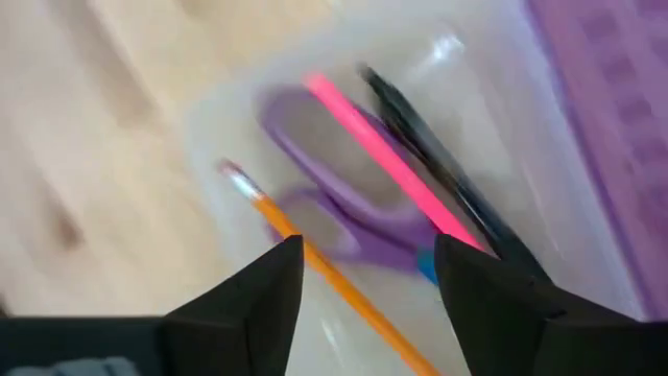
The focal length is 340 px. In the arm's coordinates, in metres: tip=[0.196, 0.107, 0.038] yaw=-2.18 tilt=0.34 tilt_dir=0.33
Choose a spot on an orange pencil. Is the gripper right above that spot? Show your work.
Orange pencil: pixel (314, 265)
Spot straight below the gripper: (385, 218)
Offset right in the picture ≈ -0.034 m
Offset up in the picture ≈ -0.028 m
Picture right, in the arm's axes = (cos(yaw), sin(yaw)) = (cos(-2.18), sin(-2.18)) = (-0.572, -0.820)
Picture up, in the arm's axes = (-sin(yaw), cos(yaw)) = (0.820, -0.572)
Move = offset right × picture right + offset up × picture up = -0.034 × (-0.572, -0.820) + (-0.028) × (0.820, -0.572) = (-0.004, 0.044) m
Goal = tip + move = (0.196, 0.107) + (-0.004, 0.044) = (0.192, 0.151) m
Length of the move = √((-0.004)² + 0.044²) = 0.044 m
Lined up (within 0.02 m)? 0.044 ≥ 0.02, so no
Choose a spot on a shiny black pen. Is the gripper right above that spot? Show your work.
Shiny black pen: pixel (438, 172)
Spot straight below the gripper: (385, 218)
Offset right in the picture ≈ 0.021 m
Offset up in the picture ≈ 0.020 m
Picture right, in the arm's axes = (cos(yaw), sin(yaw)) = (cos(-2.18), sin(-2.18)) = (-0.572, -0.820)
Picture up, in the arm's axes = (-sin(yaw), cos(yaw)) = (0.820, -0.572)
Move = offset right × picture right + offset up × picture up = 0.021 × (-0.572, -0.820) + 0.020 × (0.820, -0.572) = (0.004, -0.029) m
Goal = tip + move = (0.196, 0.107) + (0.004, -0.029) = (0.200, 0.078) m
Length of the move = √(0.004² + (-0.029)²) = 0.029 m
Lined up (within 0.02 m)? 0.029 ≥ 0.02, so no
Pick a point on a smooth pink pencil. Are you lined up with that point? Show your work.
Smooth pink pencil: pixel (391, 168)
Spot straight below the gripper: (385, 218)
Offset right in the picture ≈ 0.003 m
Offset up in the picture ≈ 0.023 m
Picture right, in the arm's axes = (cos(yaw), sin(yaw)) = (cos(-2.18), sin(-2.18)) = (-0.572, -0.820)
Picture up, in the arm's axes = (-sin(yaw), cos(yaw)) = (0.820, -0.572)
Move = offset right × picture right + offset up × picture up = 0.003 × (-0.572, -0.820) + 0.023 × (0.820, -0.572) = (0.017, -0.016) m
Goal = tip + move = (0.196, 0.107) + (0.017, -0.016) = (0.213, 0.091) m
Length of the move = √(0.017² + (-0.016)²) = 0.023 m
Lined up (within 0.02 m)? 0.023 ≥ 0.02, so no
